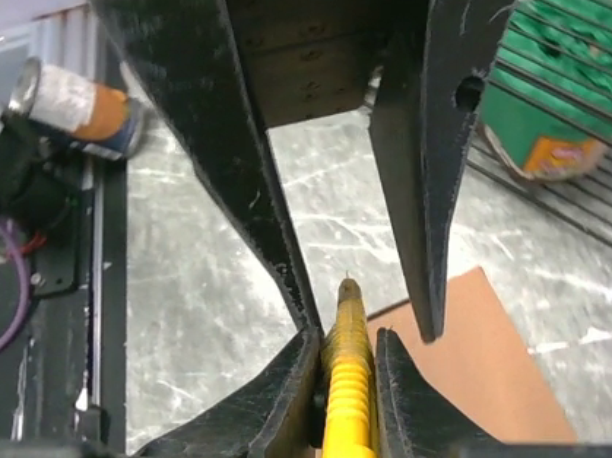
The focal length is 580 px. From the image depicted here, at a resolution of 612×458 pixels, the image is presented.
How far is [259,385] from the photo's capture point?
103 millimetres

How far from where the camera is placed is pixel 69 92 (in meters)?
0.60

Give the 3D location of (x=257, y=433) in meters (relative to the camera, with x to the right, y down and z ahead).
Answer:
(-0.007, 0.029, 0.081)

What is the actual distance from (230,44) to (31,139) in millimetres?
523

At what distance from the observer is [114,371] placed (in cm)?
55.2

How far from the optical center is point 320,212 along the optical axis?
1.852 feet

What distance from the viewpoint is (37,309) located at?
598 mm

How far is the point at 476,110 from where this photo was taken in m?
0.14

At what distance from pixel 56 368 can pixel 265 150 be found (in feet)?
1.66

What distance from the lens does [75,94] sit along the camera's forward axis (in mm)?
604

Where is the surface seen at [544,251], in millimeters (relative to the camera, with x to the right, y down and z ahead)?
(210, 20, 489)

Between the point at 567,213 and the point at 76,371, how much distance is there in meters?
0.48

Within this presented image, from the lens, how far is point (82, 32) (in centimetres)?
76.5

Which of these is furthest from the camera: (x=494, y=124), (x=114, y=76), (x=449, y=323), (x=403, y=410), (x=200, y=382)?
(x=114, y=76)

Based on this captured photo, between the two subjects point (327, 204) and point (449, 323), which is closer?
point (449, 323)

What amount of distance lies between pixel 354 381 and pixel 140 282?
1.636 feet

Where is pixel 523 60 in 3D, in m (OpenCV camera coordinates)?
(0.165, -0.128, 0.428)

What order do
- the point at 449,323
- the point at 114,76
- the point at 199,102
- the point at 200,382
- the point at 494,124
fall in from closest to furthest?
the point at 199,102, the point at 449,323, the point at 494,124, the point at 200,382, the point at 114,76

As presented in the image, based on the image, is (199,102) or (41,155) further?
(41,155)

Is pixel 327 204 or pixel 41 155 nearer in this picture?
pixel 327 204

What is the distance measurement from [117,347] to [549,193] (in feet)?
1.42

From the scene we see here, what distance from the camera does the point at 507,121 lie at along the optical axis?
0.46 meters

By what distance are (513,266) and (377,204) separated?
0.14m
